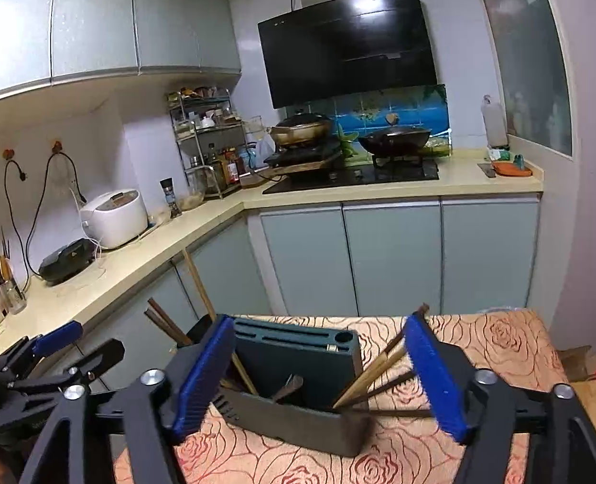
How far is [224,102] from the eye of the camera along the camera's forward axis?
1548 mm

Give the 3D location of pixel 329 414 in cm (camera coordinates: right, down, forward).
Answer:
(2.8, 16.7, 25.0)

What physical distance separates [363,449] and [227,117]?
163.4cm

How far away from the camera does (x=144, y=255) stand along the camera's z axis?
0.870 m

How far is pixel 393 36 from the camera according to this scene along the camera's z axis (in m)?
1.064

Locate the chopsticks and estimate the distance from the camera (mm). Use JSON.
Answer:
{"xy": [377, 369], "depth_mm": 217}

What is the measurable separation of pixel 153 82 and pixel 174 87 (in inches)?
7.01

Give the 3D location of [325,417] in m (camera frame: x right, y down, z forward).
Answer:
(0.024, 0.172, 0.251)

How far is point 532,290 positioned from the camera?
0.859 metres

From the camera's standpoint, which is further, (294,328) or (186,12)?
(186,12)

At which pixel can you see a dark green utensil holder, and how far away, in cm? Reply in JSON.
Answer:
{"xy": [296, 414], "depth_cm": 27.0}

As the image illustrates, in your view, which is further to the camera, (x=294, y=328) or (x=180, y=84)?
(x=180, y=84)

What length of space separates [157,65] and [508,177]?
1475 millimetres

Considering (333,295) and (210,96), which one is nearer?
(333,295)

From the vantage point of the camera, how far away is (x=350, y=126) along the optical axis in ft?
4.776

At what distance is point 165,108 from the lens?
50.26 inches

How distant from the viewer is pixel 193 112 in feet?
4.191

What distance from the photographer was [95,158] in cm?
117.0

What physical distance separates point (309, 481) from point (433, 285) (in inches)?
37.70
